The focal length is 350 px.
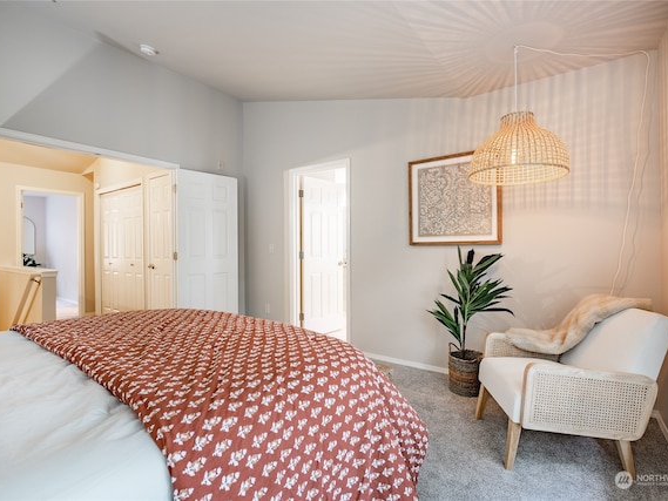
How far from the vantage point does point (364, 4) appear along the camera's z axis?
2.02 metres

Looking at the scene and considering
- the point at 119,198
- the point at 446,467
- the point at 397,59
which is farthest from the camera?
the point at 119,198

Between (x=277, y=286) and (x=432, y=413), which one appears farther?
(x=277, y=286)

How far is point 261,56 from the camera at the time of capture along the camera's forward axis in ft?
9.30

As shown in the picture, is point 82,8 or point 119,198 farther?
point 119,198

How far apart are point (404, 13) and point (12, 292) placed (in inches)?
200

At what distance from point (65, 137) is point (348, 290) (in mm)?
2716

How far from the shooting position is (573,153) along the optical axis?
99.2 inches

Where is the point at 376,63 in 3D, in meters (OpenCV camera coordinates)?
(0.32, -1.41, 2.68)

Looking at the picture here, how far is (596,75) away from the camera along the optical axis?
2437 mm

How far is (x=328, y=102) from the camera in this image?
366cm

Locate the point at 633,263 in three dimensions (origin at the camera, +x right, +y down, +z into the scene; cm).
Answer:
(193, 8, 233)

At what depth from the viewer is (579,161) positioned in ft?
8.19

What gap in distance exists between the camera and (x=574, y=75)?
2511 mm

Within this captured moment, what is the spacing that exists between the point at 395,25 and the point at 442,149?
1.17 meters

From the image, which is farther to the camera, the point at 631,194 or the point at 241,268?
the point at 241,268

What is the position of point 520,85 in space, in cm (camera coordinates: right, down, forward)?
(142, -126, 272)

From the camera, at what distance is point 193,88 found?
3.60 m

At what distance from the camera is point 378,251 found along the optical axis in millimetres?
3381

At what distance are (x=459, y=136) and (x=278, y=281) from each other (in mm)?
2374

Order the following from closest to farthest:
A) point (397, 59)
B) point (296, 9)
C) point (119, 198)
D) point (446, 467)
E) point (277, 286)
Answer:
point (446, 467), point (296, 9), point (397, 59), point (277, 286), point (119, 198)

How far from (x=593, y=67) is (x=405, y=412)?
2607 mm

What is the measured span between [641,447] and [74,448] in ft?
8.44
